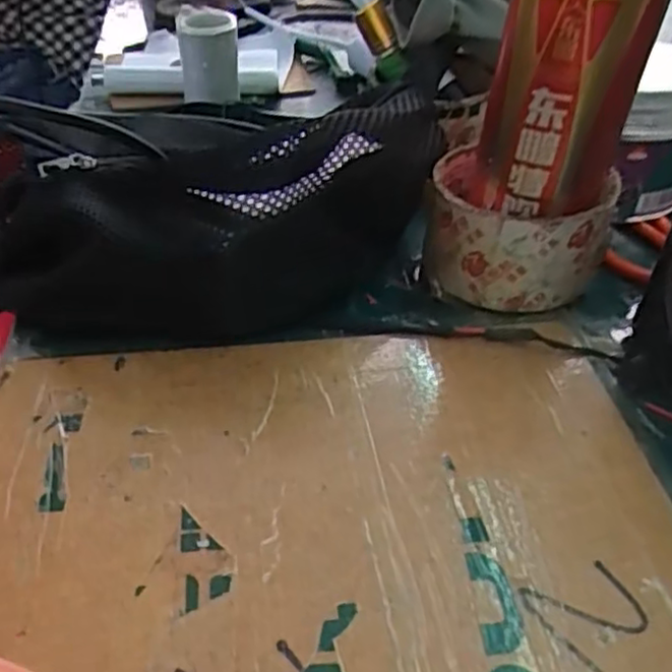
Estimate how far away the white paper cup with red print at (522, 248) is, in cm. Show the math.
Edge pixels: (426, 229), (611, 229)
Physical size ≈ 9.0 cm
Apparent size = 611 - 426 = 185 px
Focal length ≈ 700 px
Depth = focal length * physical size / apparent size = 700 * 9.0 / 185 = 34.1 cm
